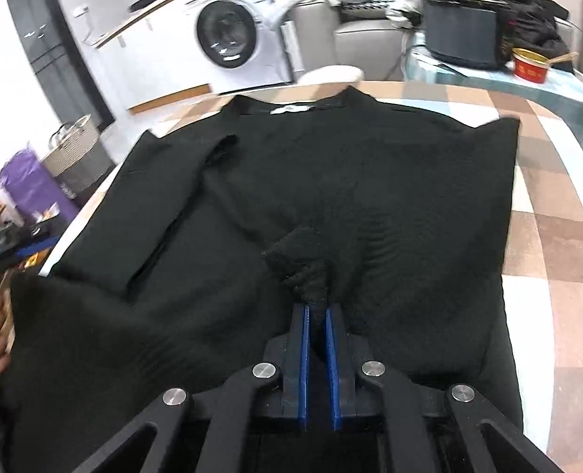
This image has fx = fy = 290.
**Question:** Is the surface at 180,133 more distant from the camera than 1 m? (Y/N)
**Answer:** N

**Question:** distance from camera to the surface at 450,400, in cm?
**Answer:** That's 5.8 cm.

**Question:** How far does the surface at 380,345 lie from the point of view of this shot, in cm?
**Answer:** Looks like 14.8 cm.

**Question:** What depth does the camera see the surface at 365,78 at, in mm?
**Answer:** Roughly 1320 mm from the viewpoint.

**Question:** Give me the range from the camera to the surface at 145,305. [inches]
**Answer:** It's about 8.7 in away.

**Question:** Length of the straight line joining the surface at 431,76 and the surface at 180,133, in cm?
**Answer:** That's roughly 66.2 cm.

